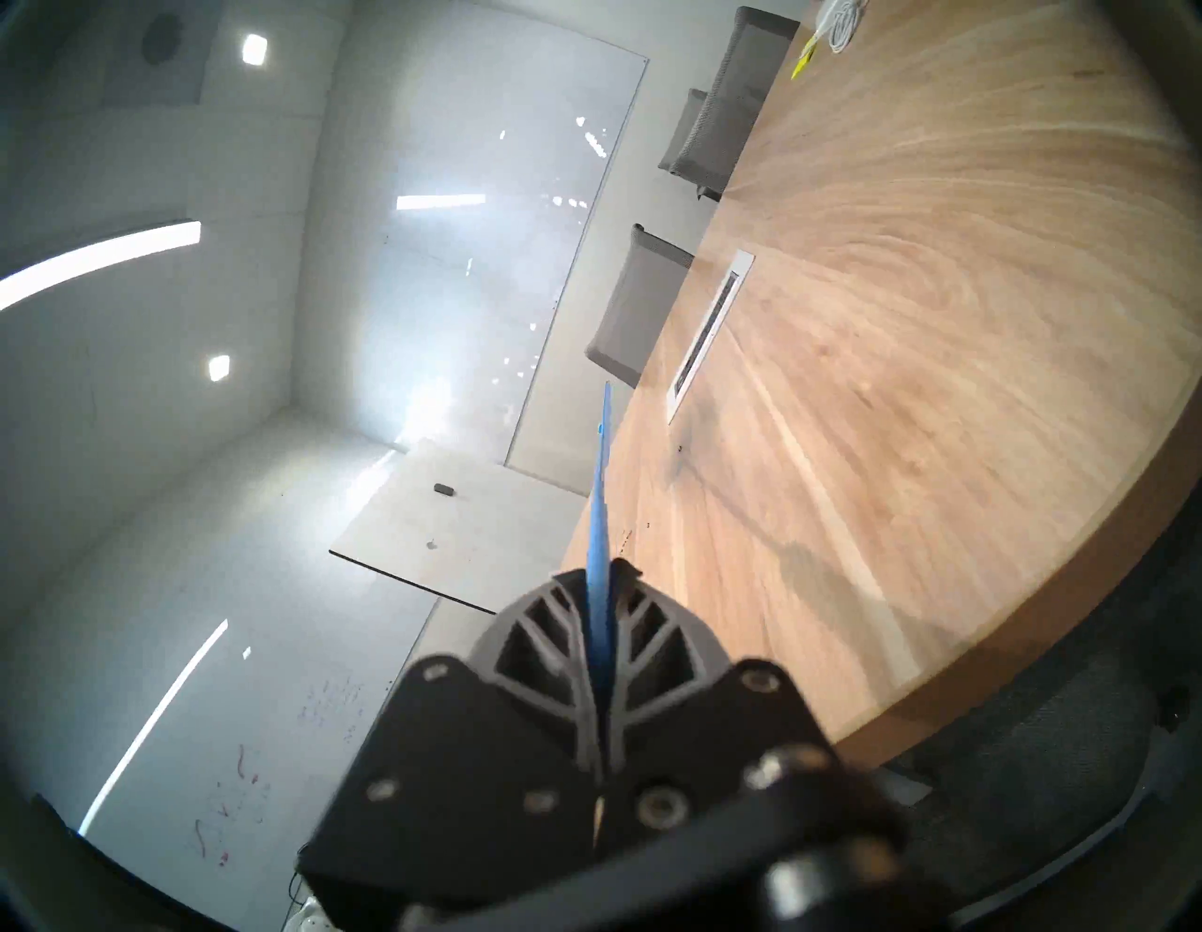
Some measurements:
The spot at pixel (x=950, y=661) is 0 inches above the work surface.
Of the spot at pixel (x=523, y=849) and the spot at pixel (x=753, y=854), the spot at pixel (x=753, y=854) is lower.
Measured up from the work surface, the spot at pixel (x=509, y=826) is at 5 inches.
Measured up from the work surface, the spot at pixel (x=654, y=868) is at 4 inches.
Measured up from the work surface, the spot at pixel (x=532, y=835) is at 5 inches.
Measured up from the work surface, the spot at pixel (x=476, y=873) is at 5 inches.
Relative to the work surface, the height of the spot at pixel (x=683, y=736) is 4 inches.
